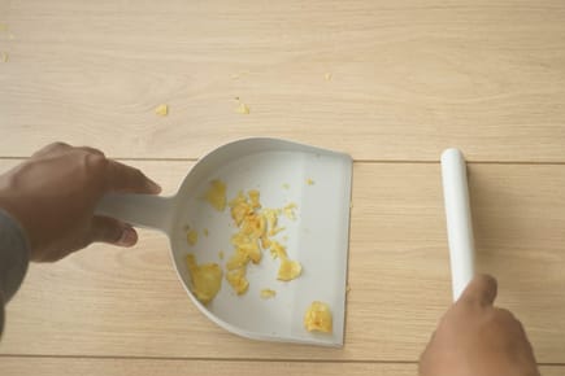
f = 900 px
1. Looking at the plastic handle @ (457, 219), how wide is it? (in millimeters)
24 millimetres
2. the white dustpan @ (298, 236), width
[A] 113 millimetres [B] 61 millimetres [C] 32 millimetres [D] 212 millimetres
D
